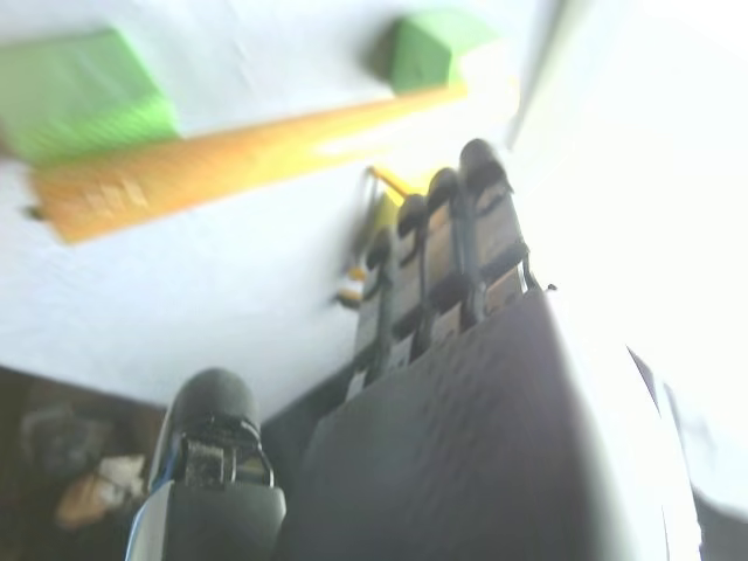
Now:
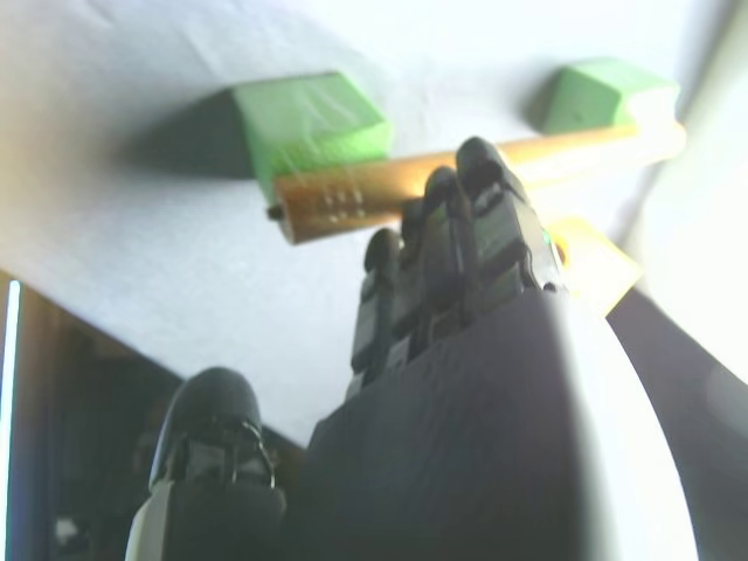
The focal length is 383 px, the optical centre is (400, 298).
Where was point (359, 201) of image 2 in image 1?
[136, 192]
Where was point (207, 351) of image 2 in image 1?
[38, 341]
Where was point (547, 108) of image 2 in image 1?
[391, 61]
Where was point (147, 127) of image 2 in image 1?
out of view
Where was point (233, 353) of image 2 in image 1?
[72, 339]
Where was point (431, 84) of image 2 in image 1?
[245, 37]
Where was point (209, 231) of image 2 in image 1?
out of view
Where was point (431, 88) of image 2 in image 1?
[246, 41]
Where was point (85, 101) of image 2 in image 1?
out of view
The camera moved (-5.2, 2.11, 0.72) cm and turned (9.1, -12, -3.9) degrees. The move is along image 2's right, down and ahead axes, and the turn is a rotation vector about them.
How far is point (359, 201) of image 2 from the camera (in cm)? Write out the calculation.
Same point in image 1: (136, 192)
Lens distortion: small
Corrected for the turn = (136, 192) rotated by (-9.1, 12, 3.9) degrees = (251, 250)
Shift in x = 251 − 359 = -108 px
Pixels from centre = 251 − 400 = -149 px
Depth = (focal length × move right − pixels from centre × move ahead) / shift = (383 × (-5.2) − (-149) × 0.72) / (-108) = (-1991.6 − (-107.28)) / (-108) = -1884.32 / (-108) = 17.4 cm
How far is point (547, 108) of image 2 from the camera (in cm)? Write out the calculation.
Same point in image 1: (391, 61)
Lens distortion: small
Corrected for the turn = (391, 61) rotated by (-9.1, 12, 3.9) degrees = (483, 137)
Shift in x = 483 − 547 = -64 px
Pixels from centre = 483 − 400 = 83 px
Depth = (focal length × move right − pixels from centre × move ahead) / shift = (383 × (-5.2) − 83 × 0.72) / (-64) = (-1991.6 − 59.76) / (-64) = -2051.36 / (-64) = 32.1 cm
